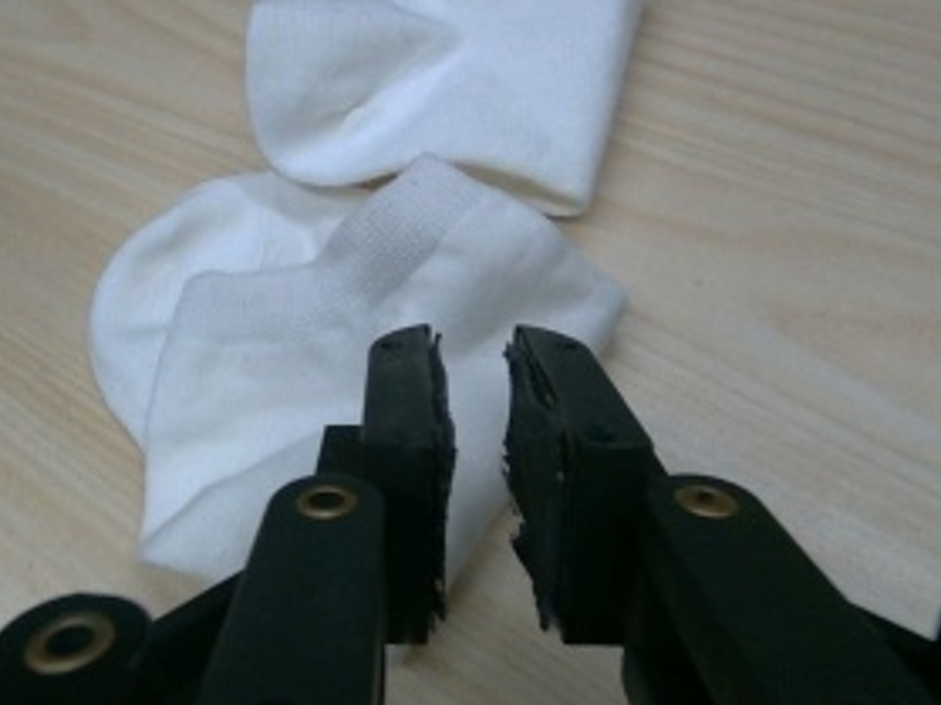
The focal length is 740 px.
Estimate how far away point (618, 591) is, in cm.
7.4
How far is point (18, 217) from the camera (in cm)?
18.6
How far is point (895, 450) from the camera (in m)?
0.14
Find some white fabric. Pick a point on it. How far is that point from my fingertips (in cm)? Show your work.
Where the fingertips would meet: at (464, 383), depth ≈ 11.2 cm
White fabric: at (440, 45), depth ≈ 17.1 cm
Forward = object depth − fingertip depth = 17.1 − 11.2 = 5.9 cm
Right of the fingertips ≈ -0.1 cm
Down from the fingertips ≈ -7.5 cm
Total distance = √(forward² + right² + down²) = √(5.9² + (-0.1)² + (-7.5)²) = 9.5 cm
